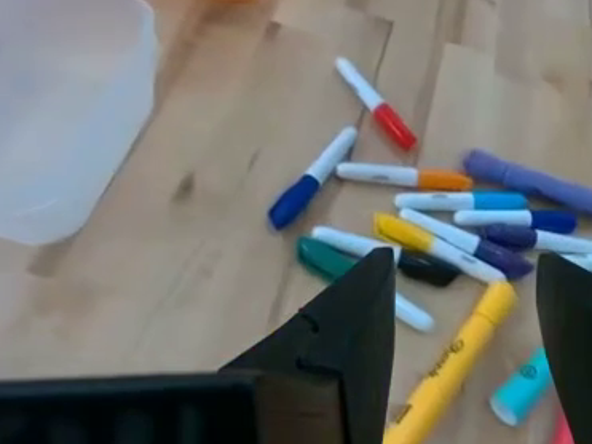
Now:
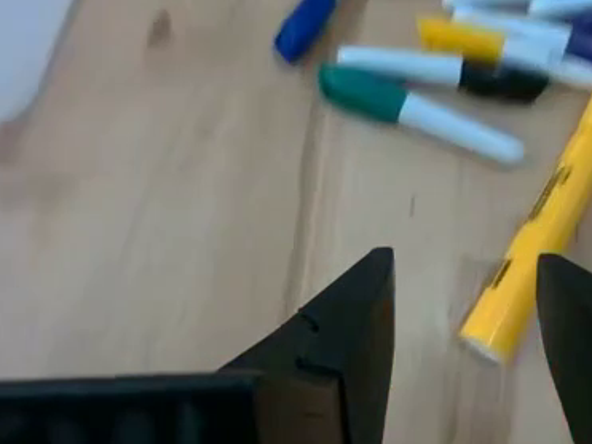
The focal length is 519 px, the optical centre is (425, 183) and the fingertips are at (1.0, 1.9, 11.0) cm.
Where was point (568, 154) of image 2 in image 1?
[464, 329]
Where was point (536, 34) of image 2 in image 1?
[456, 237]
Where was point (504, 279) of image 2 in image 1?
[404, 418]
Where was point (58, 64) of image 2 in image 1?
[103, 203]
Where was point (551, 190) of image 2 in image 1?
[448, 356]
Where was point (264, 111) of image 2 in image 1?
[251, 263]
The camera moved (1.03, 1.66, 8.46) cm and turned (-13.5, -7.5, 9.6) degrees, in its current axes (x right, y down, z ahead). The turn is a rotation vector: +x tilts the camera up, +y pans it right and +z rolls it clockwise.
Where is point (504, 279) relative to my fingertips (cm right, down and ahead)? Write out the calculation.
Same point in image 1: (404, 418)
Lens distortion: small
Corrected for the turn = (404, 418) rotated by (13.5, 7.5, -9.6) degrees = (498, 279)
Parallax in x = 498 - 504 = -6 px, too small to triangulate
Depth by eye: about 17.1 cm
Right of the camera = (x - centre x) * depth / focal length = (504 - 425) * 17.1 / 519 = 2.6 cm
Down from the camera = (y - centre y) * depth / focal length = (279 - 183) * 17.1 / 519 = 3.2 cm
From the fingertips = (right, down, depth) - fingertips = (2.6, 3.2, 17.1) - (1.0, 1.9, 11.0) = (1.6, 1.3, 6.1) cm
Is that point where the fingertips would close? no
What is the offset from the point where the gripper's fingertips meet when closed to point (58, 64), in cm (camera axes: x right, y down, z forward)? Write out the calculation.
Same point in image 1: (103, 203)
Lens distortion: small
Corrected for the turn = (103, 203) rotated by (13.5, 7.5, -9.6) degrees = (186, 128)
Parallax in x = 186 - 58 = 128 px
Pixels from centre = 186 - 425 = -239 px
Depth = (focal length * move right - pixels from centre * move ahead) / parallax = (519 * 1.03 - (-239) * 8.46) / 128 = (534.57 - (-2021.94)) / 128 = 2556.51 / 128 = 20.0 cm
Right of the camera: about -14.4 cm
Down from the camera: about -4.6 cm
From the fingertips = (right, down, depth) - fingertips = (-14.4, -4.6, 20.0) - (1.0, 1.9, 11.0) = (-15.4, -6.5, 9.0) cm
Is that point where the fingertips would close? no
